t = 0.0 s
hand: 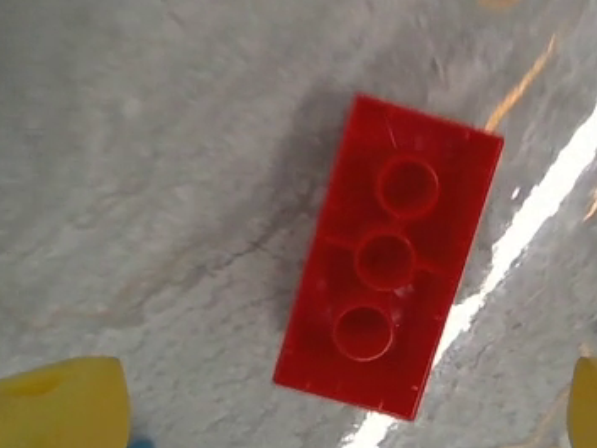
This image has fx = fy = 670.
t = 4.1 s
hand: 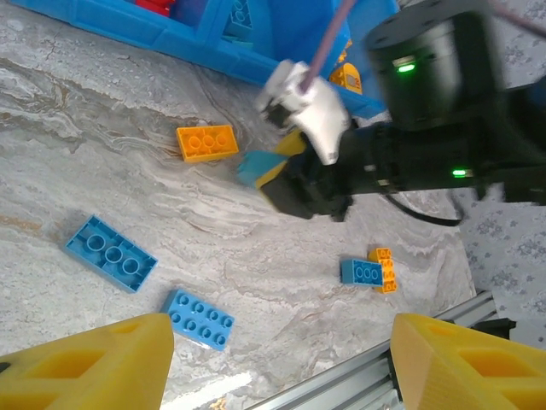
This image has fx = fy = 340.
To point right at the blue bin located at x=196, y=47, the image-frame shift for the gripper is up.
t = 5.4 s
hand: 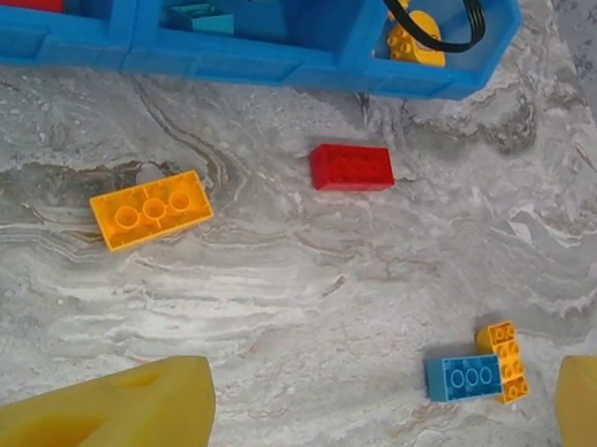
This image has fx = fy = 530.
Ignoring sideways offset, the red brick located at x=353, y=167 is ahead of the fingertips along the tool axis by 30.6 cm.
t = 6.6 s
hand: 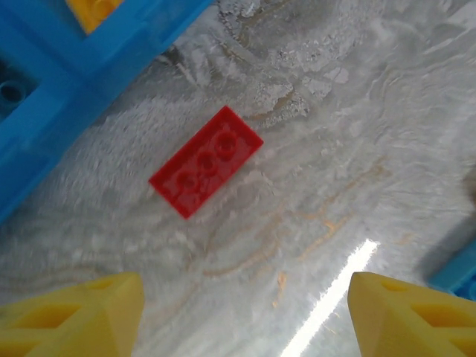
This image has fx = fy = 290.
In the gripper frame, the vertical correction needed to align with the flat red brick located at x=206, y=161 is 0.8 cm up.
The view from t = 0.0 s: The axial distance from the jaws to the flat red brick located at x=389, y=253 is 4.7 cm.
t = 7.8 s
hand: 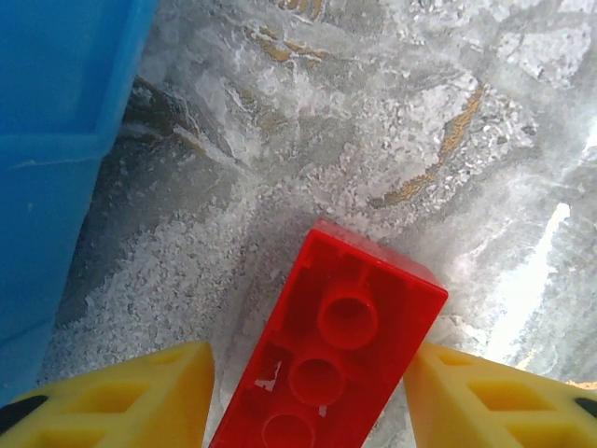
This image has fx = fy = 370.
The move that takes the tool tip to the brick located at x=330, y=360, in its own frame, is 0.5 cm to the right, 1.0 cm up and 0.9 cm back.
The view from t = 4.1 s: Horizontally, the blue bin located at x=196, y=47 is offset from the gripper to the left.
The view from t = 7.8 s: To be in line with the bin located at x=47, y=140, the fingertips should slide 4.5 cm to the left.
